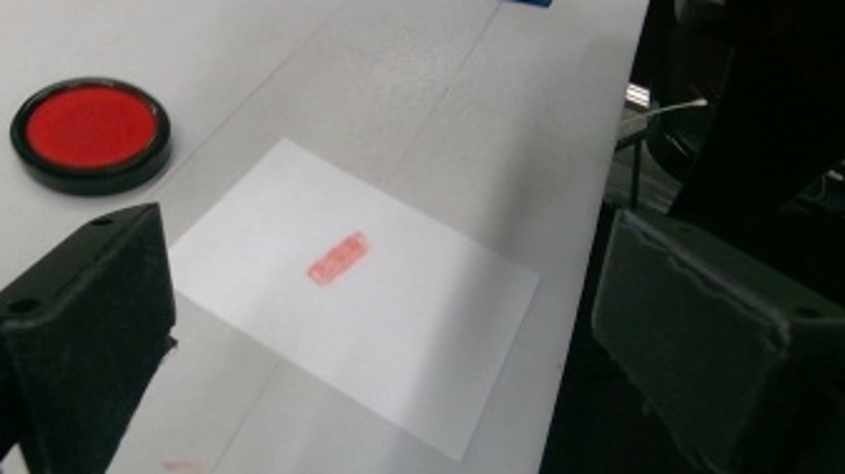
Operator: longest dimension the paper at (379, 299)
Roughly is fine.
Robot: Somewhere around 6 inches.
